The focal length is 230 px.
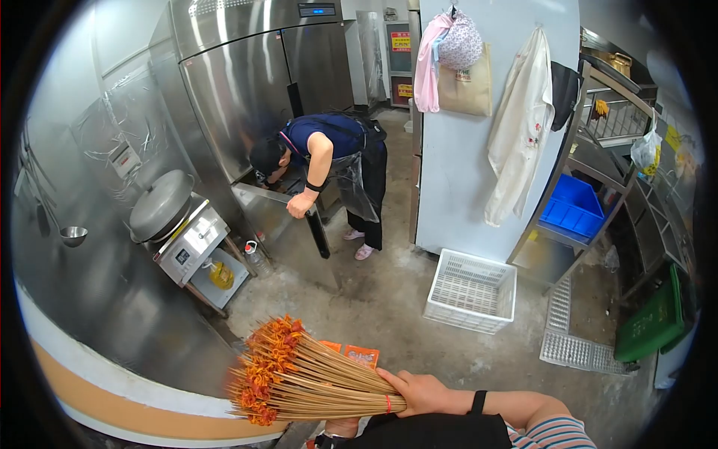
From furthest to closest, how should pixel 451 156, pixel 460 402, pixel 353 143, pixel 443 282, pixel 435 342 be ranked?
pixel 443 282
pixel 435 342
pixel 353 143
pixel 451 156
pixel 460 402

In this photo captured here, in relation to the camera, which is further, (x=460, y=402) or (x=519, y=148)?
(x=519, y=148)

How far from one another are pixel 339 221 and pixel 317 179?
2.886 feet

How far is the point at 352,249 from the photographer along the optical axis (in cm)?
178.8

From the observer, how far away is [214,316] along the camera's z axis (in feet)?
4.520

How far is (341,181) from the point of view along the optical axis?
1.563 meters

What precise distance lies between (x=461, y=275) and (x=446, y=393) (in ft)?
4.115

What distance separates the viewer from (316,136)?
823mm

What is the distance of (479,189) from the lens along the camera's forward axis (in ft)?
3.471

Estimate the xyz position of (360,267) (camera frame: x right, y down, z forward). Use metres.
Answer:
(-0.005, 0.348, 1.760)

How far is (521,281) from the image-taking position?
1.296 metres

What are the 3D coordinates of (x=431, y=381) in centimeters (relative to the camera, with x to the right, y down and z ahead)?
(14.0, 31.4, 36.2)

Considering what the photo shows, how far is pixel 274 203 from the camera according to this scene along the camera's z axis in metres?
1.611

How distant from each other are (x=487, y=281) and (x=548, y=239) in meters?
0.538

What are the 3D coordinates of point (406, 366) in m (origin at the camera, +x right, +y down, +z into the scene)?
(0.267, 0.849, 1.156)

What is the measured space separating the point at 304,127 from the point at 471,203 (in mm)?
939

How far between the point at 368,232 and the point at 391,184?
4.227m

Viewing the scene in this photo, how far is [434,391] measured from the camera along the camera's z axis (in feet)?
1.097

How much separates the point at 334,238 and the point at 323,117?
96.4 centimetres

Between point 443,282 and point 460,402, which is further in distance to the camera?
point 443,282

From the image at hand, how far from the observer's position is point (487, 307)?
1326 mm

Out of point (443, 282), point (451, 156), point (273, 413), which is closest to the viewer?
point (273, 413)
